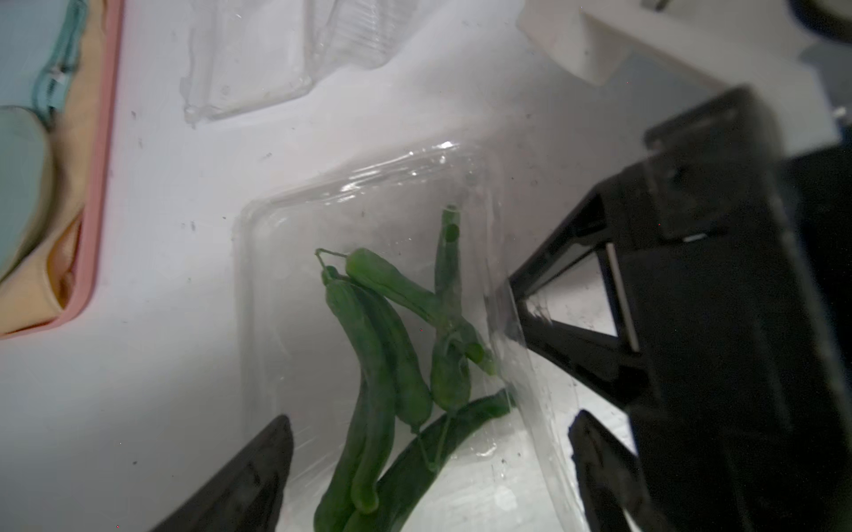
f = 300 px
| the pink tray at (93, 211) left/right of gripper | left |
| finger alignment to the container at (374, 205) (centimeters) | 3.8 left, 2.1 up |
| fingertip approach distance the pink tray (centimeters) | 20.7 |
